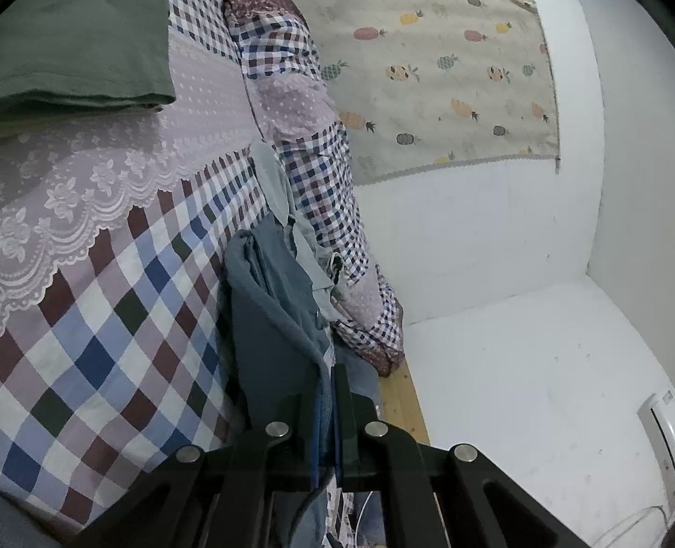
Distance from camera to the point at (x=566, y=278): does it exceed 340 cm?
No

